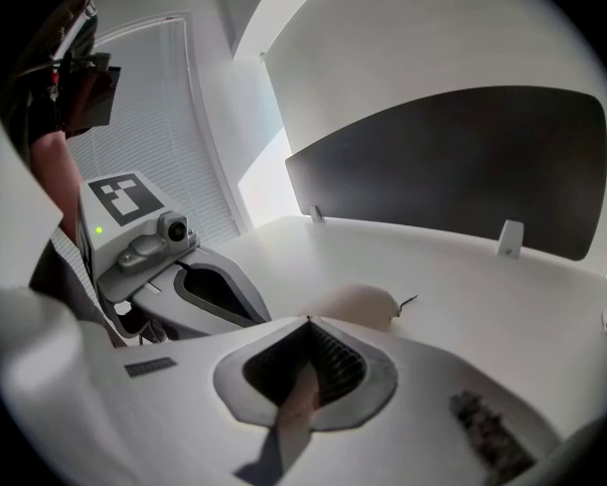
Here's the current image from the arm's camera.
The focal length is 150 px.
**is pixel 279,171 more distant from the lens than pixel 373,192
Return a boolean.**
True

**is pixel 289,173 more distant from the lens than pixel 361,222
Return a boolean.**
True

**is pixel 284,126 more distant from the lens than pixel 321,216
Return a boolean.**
True

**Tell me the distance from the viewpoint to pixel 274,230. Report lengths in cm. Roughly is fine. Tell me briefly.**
Somewhere near 62 centimetres.

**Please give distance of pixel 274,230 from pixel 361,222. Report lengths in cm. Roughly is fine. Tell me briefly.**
Looks like 35 centimetres.

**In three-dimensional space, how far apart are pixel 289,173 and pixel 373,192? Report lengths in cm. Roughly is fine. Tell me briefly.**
36 centimetres or so.

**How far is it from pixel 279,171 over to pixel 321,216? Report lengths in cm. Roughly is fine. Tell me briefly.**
Estimated: 44 centimetres.

